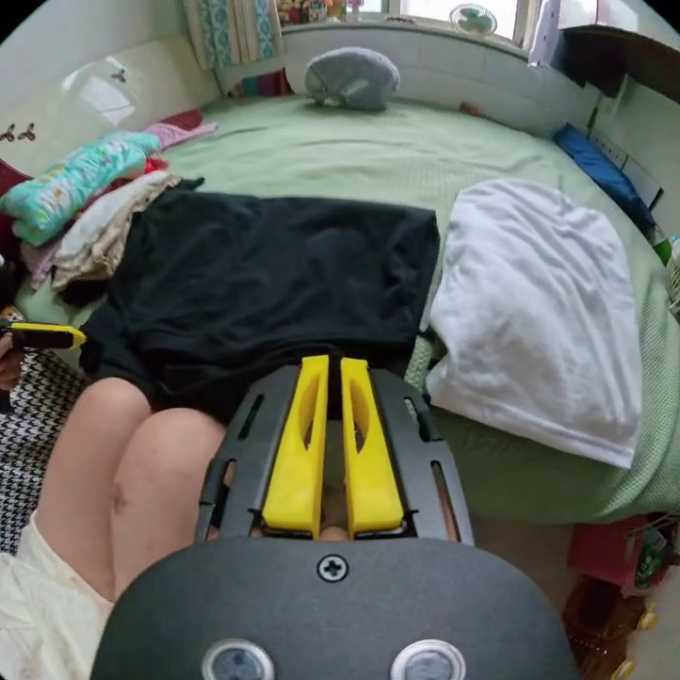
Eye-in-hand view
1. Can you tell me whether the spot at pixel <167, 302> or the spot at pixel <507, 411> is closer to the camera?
The spot at pixel <507, 411> is in front.
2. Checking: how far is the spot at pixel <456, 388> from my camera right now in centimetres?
Depth: 19.9 cm.
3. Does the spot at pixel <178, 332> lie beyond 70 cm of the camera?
no
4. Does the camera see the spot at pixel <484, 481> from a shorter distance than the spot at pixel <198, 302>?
yes
